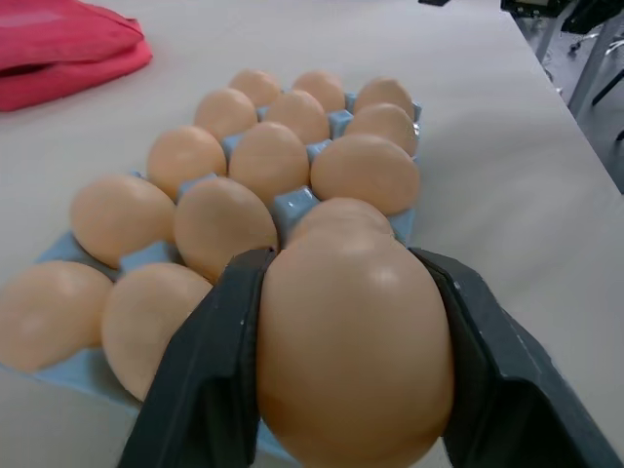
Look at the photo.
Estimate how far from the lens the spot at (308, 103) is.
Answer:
around 20.6 cm
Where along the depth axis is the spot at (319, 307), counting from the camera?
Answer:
around 6.5 cm
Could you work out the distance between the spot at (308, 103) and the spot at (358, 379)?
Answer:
around 17.2 cm
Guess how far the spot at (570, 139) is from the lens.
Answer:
around 27.5 cm
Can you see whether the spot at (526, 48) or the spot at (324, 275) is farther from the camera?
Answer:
the spot at (526, 48)
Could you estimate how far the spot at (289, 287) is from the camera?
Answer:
around 6.9 cm
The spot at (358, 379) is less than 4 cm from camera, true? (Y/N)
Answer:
N
